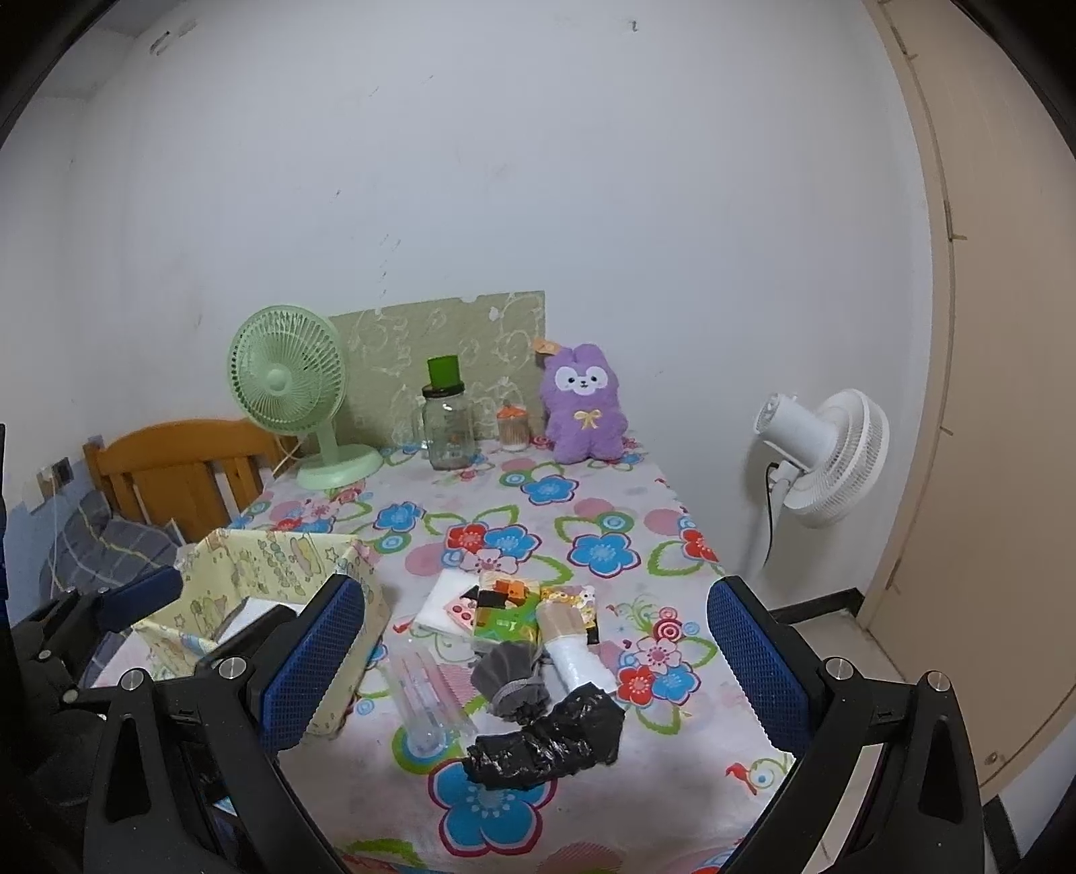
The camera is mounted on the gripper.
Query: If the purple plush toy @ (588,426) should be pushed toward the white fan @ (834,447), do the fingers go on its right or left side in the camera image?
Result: left
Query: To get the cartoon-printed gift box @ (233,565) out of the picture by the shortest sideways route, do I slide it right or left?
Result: left
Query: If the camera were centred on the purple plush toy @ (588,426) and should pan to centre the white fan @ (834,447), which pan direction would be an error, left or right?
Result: left
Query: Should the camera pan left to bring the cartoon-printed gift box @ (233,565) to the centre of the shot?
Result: yes
